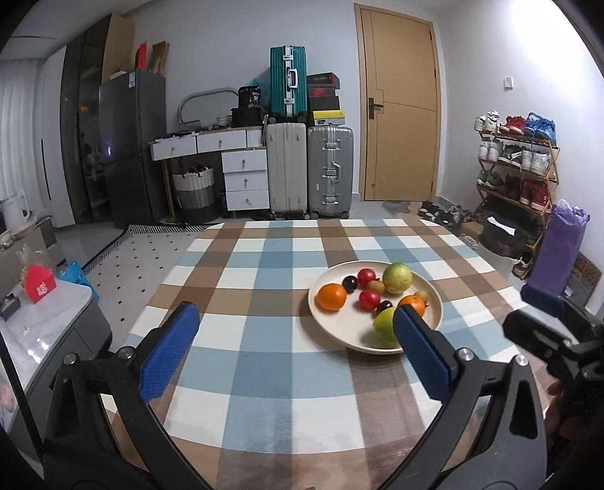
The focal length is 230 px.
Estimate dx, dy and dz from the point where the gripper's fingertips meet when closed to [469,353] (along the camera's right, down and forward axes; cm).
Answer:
(6.5, 0.9, -7.1)

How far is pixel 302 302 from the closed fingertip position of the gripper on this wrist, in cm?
27.6

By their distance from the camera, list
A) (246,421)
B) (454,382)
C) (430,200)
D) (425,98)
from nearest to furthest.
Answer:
1. (454,382)
2. (246,421)
3. (425,98)
4. (430,200)

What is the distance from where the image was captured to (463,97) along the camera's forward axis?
1.718 meters

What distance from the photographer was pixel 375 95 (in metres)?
2.096

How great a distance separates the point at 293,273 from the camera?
47.7 cm

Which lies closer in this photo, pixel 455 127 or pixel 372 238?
pixel 372 238

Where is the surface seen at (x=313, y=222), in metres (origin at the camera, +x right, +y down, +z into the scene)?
(0.057, -0.044, 0.731)

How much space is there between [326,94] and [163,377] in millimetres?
2225

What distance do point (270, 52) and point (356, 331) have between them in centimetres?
220.1

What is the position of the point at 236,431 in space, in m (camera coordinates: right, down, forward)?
(-0.065, 0.215, 0.182)

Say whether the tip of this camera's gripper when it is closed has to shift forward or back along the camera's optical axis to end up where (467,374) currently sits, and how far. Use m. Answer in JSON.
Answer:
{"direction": "back", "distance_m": 0.080}

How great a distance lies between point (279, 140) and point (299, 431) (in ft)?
6.390

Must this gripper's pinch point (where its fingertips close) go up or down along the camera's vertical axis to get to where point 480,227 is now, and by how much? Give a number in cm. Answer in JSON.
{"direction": "up", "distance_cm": 10.3}

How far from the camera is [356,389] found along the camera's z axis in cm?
23.4

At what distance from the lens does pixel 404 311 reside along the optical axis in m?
0.100

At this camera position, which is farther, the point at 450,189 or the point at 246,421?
the point at 450,189

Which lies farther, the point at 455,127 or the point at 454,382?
the point at 455,127

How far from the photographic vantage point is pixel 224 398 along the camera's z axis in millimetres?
221

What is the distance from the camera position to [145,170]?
1.838 m

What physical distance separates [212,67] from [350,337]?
2.606 metres

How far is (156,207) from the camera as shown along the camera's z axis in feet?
6.741

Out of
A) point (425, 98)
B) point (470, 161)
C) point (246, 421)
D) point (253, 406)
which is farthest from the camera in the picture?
point (425, 98)

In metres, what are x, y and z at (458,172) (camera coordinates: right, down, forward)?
(1.854, -0.730, 2.094)

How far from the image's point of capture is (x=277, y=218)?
83.18 inches

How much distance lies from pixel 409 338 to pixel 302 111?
6.744ft

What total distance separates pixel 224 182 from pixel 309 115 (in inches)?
38.61
